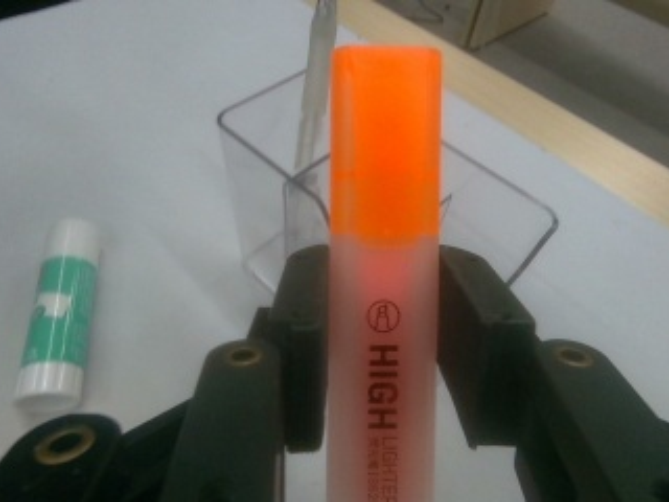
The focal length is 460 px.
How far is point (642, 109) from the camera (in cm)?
163.3
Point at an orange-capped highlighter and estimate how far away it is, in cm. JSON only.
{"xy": [387, 78], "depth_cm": 7.6}
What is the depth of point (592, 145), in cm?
39.3
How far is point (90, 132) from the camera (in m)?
0.32
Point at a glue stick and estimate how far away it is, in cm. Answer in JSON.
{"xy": [55, 352], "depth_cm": 19.9}
